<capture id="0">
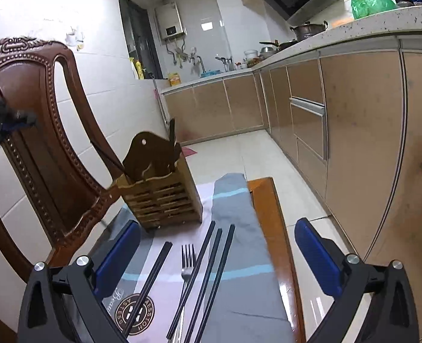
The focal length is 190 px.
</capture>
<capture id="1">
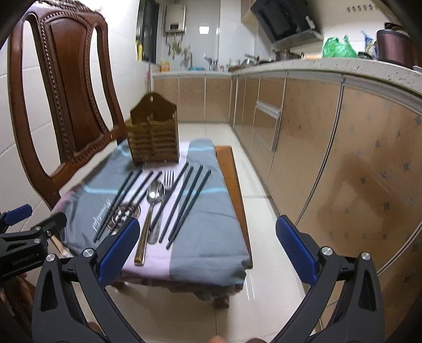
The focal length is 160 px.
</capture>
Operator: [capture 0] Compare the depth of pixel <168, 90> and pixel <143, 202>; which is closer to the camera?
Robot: Pixel <143, 202>.
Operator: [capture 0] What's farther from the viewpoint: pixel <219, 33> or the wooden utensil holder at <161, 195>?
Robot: Pixel <219, 33>.
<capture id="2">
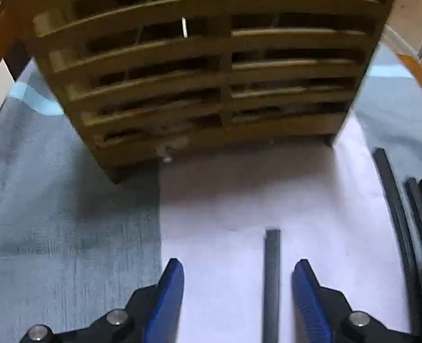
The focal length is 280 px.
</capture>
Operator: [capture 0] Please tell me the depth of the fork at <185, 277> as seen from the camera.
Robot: Approximately 0.9 feet.
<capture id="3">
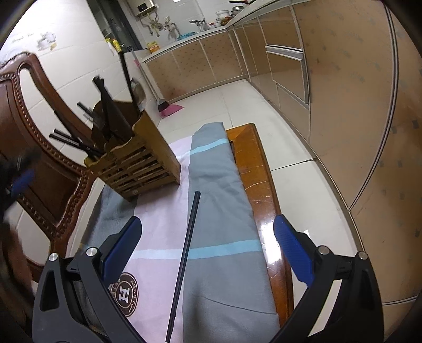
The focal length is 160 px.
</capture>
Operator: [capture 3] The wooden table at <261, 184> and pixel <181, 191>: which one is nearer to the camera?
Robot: The wooden table at <261, 184>.
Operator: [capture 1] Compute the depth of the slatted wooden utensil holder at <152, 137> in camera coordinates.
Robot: Approximately 1.4 feet.
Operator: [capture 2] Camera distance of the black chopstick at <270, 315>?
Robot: Approximately 0.4 feet.
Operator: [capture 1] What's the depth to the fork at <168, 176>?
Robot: Approximately 1.3 feet.
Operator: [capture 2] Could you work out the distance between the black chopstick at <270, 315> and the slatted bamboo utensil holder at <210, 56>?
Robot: Approximately 0.4 feet.
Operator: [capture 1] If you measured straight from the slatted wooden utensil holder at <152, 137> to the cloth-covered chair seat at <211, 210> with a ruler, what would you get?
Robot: Approximately 0.8 feet.
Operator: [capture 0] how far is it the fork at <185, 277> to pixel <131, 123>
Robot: Approximately 4.5 feet.
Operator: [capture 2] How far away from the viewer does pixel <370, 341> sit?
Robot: Approximately 0.2 feet.
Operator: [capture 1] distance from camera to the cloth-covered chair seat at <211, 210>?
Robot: Approximately 1.0 feet.
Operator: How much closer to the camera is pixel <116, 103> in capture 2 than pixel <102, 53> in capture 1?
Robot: 0.8 feet.
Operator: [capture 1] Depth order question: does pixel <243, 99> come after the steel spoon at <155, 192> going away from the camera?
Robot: Yes.
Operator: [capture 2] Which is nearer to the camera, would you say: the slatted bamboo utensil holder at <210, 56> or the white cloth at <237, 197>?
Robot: The slatted bamboo utensil holder.
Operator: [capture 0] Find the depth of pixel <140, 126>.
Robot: Approximately 4.9 feet.
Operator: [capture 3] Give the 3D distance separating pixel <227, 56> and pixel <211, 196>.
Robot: Approximately 6.9 feet.
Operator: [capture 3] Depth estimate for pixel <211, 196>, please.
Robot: Approximately 0.8 feet.
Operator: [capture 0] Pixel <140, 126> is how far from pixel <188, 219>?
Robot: Approximately 4.4 feet.
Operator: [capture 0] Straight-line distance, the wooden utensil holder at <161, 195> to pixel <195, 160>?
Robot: Approximately 5.2 feet.
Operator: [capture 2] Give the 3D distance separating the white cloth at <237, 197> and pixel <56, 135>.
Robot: Approximately 0.5 feet.
